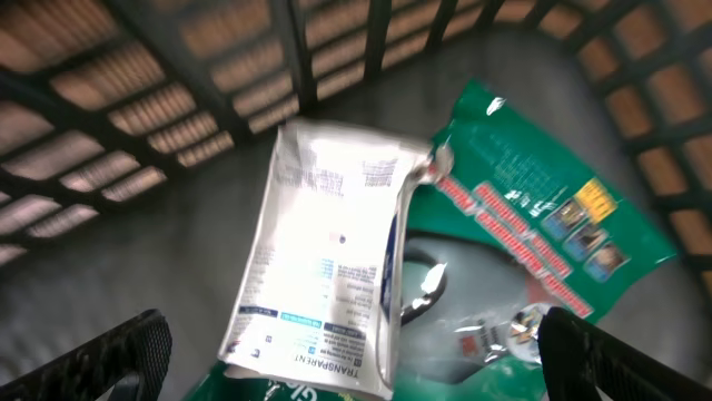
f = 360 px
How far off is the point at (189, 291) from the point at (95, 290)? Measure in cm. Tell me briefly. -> The 3D distance between the point at (95, 290) and the point at (189, 291) comes to 5 centimetres.
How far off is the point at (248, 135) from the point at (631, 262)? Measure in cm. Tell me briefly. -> The 3D distance between the point at (631, 262) and the point at (248, 135) comes to 21 centimetres.
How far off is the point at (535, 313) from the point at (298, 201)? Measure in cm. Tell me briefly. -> The 3D distance between the point at (298, 201) and the point at (535, 313) comes to 13 centimetres.
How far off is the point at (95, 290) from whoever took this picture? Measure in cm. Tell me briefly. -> The point at (95, 290) is at a depth of 18 centimetres.
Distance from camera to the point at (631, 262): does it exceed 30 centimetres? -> no
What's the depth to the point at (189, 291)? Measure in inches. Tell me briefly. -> The camera is separated from the point at (189, 291) by 7 inches.
